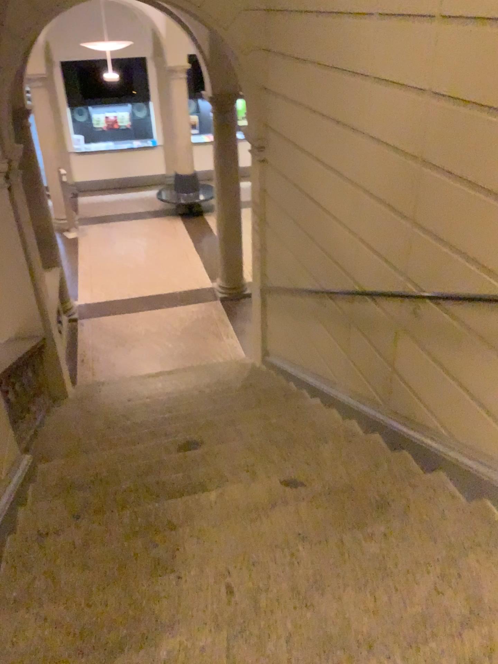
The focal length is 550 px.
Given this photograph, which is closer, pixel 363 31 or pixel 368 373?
pixel 363 31

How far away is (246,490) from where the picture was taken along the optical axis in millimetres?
2941

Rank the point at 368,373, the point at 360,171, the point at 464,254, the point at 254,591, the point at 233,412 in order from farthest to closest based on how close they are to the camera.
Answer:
the point at 233,412
the point at 368,373
the point at 360,171
the point at 464,254
the point at 254,591

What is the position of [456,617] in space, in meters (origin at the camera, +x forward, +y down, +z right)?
(1.78, 0.94, 0.67)

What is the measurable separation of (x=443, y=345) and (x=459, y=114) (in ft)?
3.49

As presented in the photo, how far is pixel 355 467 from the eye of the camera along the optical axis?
307 cm

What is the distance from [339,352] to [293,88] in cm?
200

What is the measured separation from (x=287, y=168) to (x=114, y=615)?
354 cm

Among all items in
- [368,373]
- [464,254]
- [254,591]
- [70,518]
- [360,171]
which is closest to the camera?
[254,591]

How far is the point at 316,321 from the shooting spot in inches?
175

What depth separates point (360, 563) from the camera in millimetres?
2158

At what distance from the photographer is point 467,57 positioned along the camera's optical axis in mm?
2209

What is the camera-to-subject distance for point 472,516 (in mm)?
2463

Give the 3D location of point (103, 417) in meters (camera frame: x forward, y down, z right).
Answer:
(4.71, 0.79, -1.22)

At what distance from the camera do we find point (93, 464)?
363 centimetres

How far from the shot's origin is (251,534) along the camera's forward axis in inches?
97.2

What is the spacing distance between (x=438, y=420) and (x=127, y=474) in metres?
1.84

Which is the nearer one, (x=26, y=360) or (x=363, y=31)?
(x=363, y=31)

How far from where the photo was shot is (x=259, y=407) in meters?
4.56

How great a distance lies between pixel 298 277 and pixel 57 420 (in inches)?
93.7

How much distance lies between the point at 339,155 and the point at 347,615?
263cm

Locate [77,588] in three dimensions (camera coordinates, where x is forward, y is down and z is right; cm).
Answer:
(224, 107, -69)

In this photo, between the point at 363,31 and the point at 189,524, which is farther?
the point at 363,31
